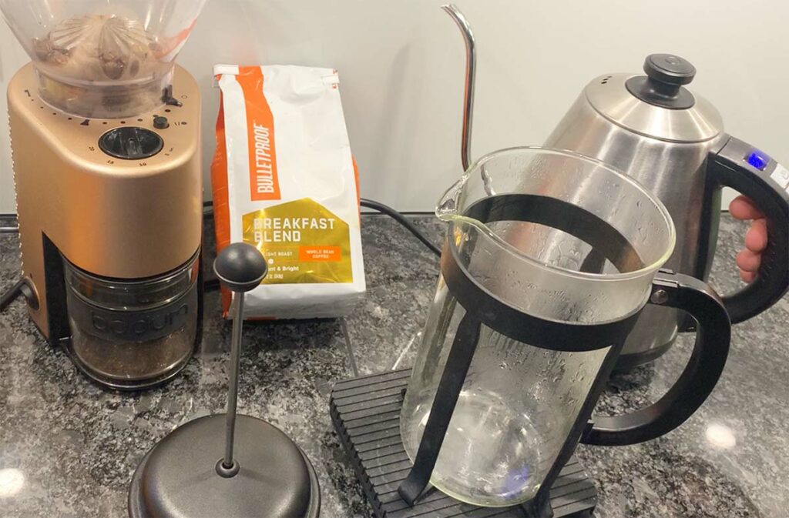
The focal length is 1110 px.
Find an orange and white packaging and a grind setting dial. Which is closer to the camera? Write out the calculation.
Orange and white packaging: at (290, 190), depth ≈ 79.0 cm
Grind setting dial: at (130, 142), depth ≈ 66.6 cm
Depths: 66.6 < 79.0
Closer to the camera: grind setting dial
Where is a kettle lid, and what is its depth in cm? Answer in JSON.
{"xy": [656, 101], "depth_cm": 72.2}
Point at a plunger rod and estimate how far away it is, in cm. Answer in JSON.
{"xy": [234, 379], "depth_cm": 64.1}
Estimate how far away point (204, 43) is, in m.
0.810
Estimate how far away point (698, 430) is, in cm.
78.7
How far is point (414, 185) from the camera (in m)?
0.941
